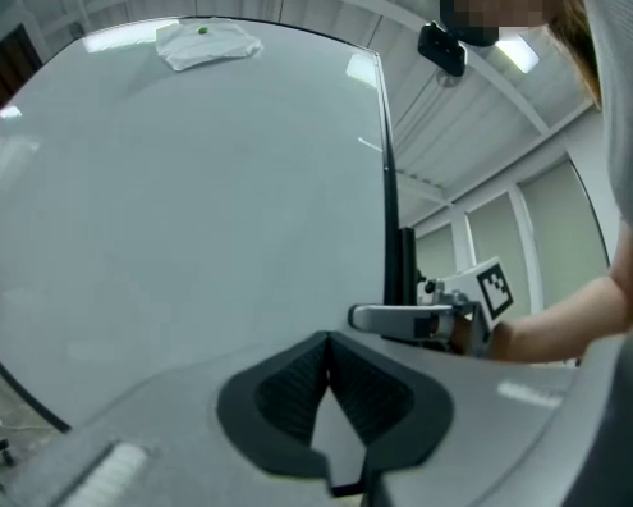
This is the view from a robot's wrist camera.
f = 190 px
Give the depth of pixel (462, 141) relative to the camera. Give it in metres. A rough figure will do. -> Depth: 1.57m.
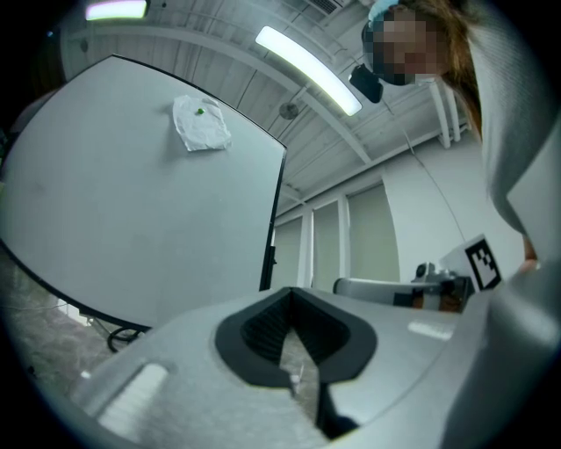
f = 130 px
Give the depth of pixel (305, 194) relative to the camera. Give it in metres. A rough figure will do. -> Depth: 2.78m.
